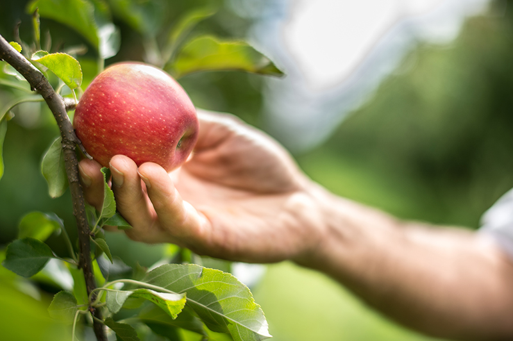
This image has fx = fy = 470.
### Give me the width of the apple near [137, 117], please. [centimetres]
The real width of the apple near [137, 117] is roughly 6.6 cm.

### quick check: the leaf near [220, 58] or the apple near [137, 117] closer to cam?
Weighing the leaf near [220, 58] against the apple near [137, 117] for camera distance, the nearer is the apple.

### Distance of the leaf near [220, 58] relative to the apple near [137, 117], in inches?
Taking depth into account, the apple near [137, 117] and the leaf near [220, 58] are 3.8 in apart.

